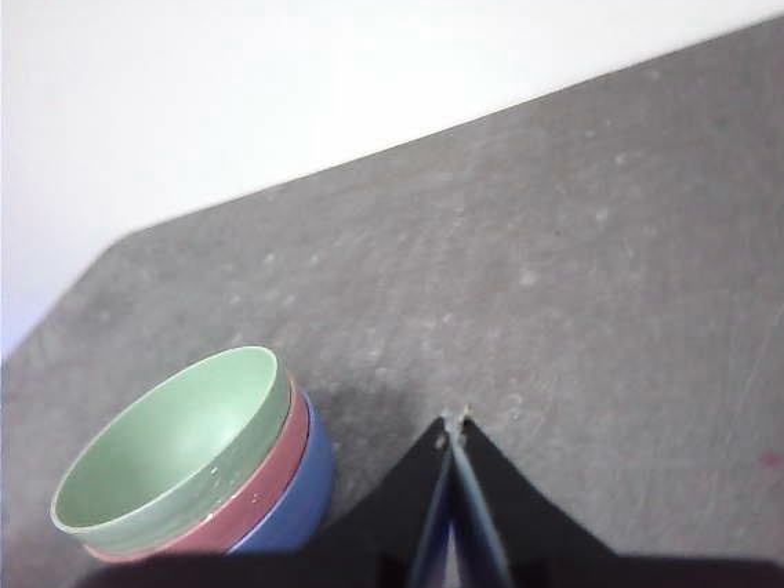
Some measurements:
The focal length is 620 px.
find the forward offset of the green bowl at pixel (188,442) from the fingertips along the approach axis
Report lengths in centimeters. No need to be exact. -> 27
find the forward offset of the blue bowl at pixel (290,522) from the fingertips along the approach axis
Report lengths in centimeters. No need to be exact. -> 17
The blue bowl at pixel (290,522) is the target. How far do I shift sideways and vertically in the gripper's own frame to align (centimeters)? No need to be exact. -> left: 9, down: 17
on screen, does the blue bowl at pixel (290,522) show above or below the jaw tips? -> below
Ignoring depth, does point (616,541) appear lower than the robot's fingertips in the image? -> yes
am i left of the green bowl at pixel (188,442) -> no
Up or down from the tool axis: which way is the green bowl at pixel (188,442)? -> down
